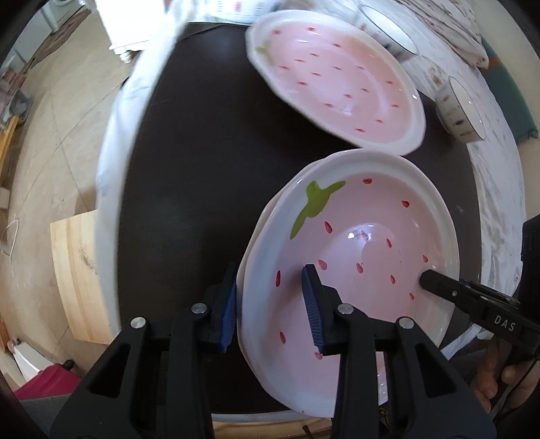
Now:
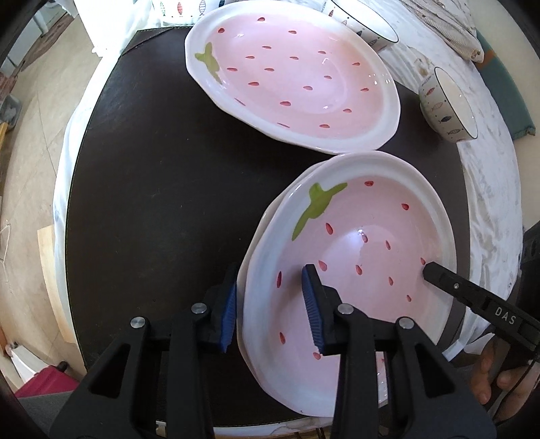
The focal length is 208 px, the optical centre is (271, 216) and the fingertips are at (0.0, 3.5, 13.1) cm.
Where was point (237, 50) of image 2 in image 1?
[289, 52]
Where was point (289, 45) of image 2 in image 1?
[333, 56]
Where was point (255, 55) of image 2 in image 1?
[304, 60]
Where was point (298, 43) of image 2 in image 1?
[340, 56]
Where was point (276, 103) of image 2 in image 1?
[320, 103]
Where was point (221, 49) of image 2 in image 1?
[275, 48]
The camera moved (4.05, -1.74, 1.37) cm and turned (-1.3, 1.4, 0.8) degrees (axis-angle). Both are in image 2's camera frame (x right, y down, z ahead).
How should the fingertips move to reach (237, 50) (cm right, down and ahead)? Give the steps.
Same point in image 1: (289, 52)
Lens distortion: too large to triangulate
Depth by eye ≈ 14.0 cm
Right of the camera ≈ -3.0 cm
Down from the camera ≈ -14.8 cm
From the fingertips = (right, down, depth) − fingertips = (-3.0, -14.8, 14.0) − (0.0, 3.5, 13.1) = (-3.0, -18.3, 0.9) cm
Between the fingers? no
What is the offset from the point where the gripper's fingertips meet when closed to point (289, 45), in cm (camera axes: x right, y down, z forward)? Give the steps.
Same point in image 1: (333, 56)
Lens distortion: too large to triangulate
Depth by eye ≈ 15.5 cm
Right of the camera ≈ 1.7 cm
Down from the camera ≈ -17.1 cm
From the fingertips = (right, down, depth) − fingertips = (1.7, -17.1, 15.5) − (0.0, 3.5, 13.1) = (1.7, -20.6, 2.4) cm
Between the fingers? no
